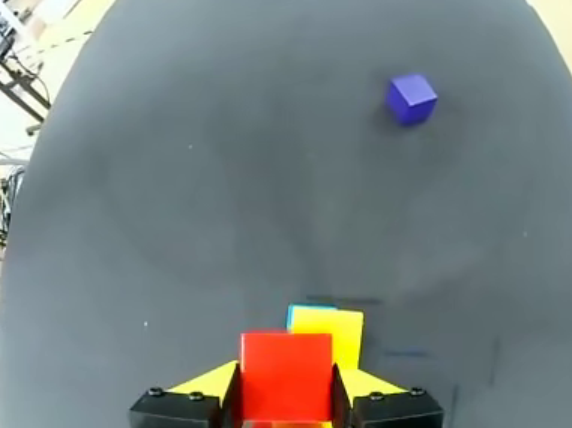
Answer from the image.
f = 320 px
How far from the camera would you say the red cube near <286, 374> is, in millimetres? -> 95
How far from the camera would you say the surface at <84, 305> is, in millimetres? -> 229
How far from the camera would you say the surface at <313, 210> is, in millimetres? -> 236
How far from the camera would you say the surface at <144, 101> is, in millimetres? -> 291
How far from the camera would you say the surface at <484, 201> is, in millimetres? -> 225
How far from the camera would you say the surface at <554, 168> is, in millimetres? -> 228
